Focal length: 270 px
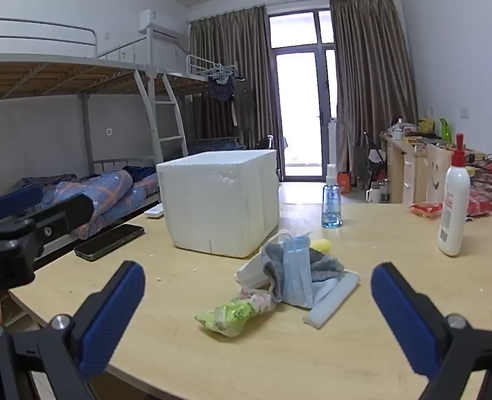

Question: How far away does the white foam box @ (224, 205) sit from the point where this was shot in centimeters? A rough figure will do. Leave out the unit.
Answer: 44

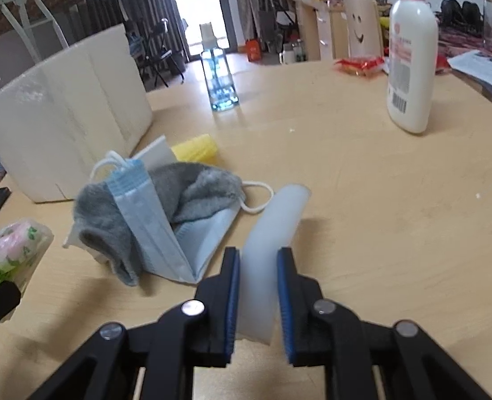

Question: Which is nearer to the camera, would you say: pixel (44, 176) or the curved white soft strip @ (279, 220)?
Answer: curved white soft strip @ (279, 220)

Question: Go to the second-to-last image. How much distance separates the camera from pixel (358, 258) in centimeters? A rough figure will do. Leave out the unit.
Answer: 41

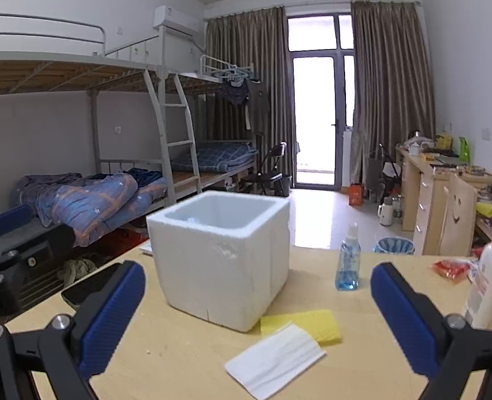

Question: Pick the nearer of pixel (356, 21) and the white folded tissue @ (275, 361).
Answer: white folded tissue @ (275, 361)

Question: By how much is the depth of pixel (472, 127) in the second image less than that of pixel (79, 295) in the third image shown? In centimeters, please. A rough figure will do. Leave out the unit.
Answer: 18

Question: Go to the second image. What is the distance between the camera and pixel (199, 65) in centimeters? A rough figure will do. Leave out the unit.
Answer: 319

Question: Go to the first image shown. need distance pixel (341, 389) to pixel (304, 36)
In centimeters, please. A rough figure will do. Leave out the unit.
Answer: 429

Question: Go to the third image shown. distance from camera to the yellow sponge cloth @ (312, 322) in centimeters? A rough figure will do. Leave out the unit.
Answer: 36

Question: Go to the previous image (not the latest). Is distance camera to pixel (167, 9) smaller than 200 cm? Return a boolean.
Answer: false

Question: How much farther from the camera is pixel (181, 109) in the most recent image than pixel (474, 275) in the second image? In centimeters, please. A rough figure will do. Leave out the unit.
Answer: 358

